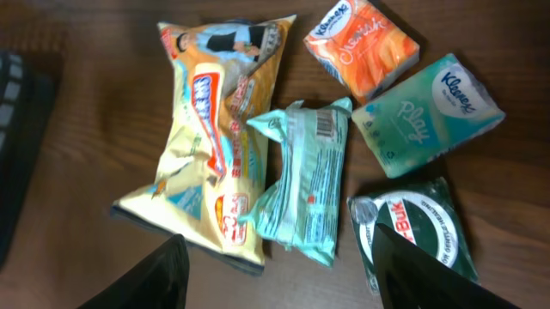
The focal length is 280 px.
Input: Which way, right or left in the camera's view, would the barcode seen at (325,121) move if kicked on the side turned toward the dark green pack?
Output: Left.
Input: Packing a shelf left to right in the order shown in the photo, does the dark green pack go in after or before the packet seen at (224,55)?
Output: After.
Input: In image coordinates where y increases downward, which object has the smaller y value: the dark green pack or the barcode?
Output: The barcode.
Input: If this photo were flipped left to right, would the packet seen at (224,55) appear to the left or right of the barcode?
Output: Right.
